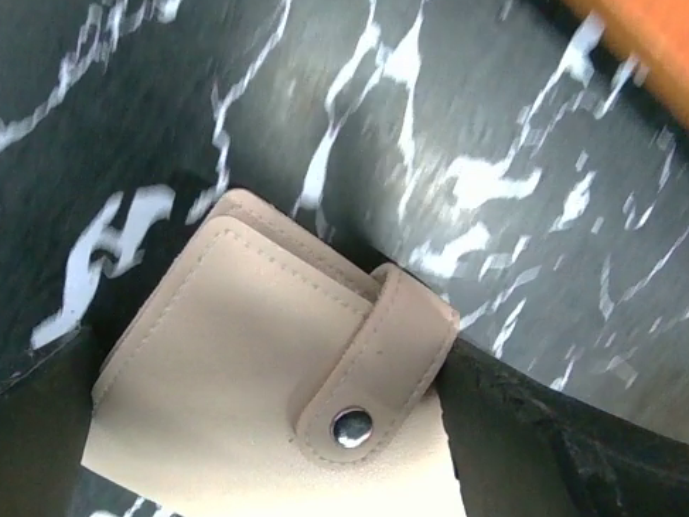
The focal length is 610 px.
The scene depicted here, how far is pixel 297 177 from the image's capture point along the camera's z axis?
140mm

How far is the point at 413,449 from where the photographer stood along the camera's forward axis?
144mm

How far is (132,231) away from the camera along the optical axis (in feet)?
0.446

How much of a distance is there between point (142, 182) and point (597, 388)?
0.135 m

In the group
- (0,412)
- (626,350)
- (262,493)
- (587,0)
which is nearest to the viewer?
(0,412)

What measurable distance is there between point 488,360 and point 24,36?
0.116 m

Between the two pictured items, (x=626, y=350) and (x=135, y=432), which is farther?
(x=626, y=350)

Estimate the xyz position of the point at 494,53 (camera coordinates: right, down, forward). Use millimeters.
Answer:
(32, -45, 140)

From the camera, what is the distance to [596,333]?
0.561 feet

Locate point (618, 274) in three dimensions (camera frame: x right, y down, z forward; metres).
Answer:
(0.070, 0.004, 0.166)

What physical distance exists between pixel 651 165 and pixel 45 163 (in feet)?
0.466

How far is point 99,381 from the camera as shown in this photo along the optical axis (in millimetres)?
131

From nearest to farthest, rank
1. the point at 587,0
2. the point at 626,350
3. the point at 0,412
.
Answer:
the point at 0,412 < the point at 587,0 < the point at 626,350

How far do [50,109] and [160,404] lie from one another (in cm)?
6.8

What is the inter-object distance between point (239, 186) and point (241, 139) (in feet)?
0.034

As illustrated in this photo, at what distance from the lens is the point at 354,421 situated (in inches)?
5.28

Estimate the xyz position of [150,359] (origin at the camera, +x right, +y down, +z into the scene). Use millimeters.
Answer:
(-42, 22, 128)

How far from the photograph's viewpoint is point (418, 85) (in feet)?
0.455

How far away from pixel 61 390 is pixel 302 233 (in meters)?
0.060

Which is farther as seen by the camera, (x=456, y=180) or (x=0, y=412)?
(x=456, y=180)

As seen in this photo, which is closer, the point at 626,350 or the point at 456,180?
the point at 456,180

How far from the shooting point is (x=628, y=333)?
0.568ft

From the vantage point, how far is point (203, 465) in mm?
137
